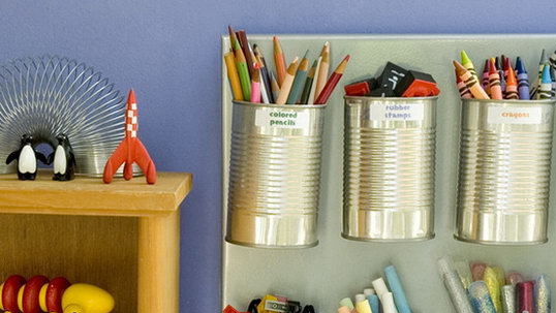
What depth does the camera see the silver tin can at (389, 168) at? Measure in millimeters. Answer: approx. 1286mm
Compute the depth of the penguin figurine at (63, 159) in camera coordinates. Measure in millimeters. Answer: approx. 1246mm
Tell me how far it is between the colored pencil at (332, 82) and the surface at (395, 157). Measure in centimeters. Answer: approx. 7.8cm
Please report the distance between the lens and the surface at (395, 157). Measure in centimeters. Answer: approx. 128.6cm
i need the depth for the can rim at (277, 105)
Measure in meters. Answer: approx. 1.271m
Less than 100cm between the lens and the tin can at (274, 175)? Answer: no
